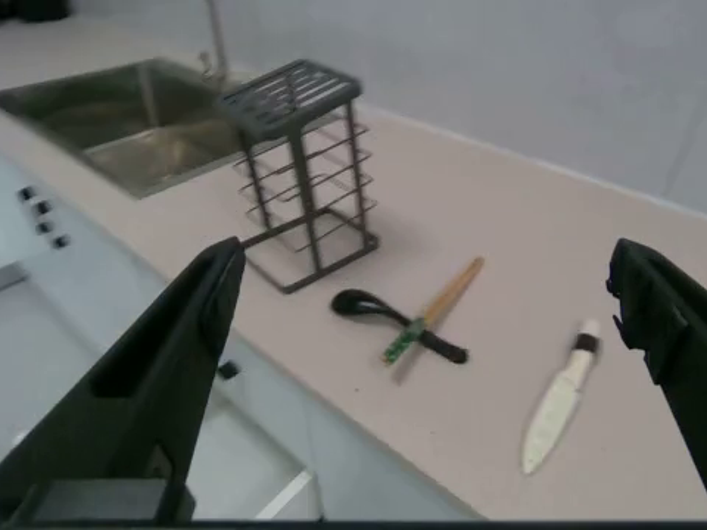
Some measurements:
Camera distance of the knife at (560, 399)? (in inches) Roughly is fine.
Somewhere near 17in.
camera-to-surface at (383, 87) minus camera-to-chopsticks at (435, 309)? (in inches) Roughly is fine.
20in behind.
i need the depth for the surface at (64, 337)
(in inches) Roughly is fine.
About 62in.
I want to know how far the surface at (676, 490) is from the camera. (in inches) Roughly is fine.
It's about 14in away.
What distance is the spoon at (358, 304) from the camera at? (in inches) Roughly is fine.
The spoon at (358, 304) sits about 21in away.
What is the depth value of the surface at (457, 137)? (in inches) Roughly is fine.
Around 37in.
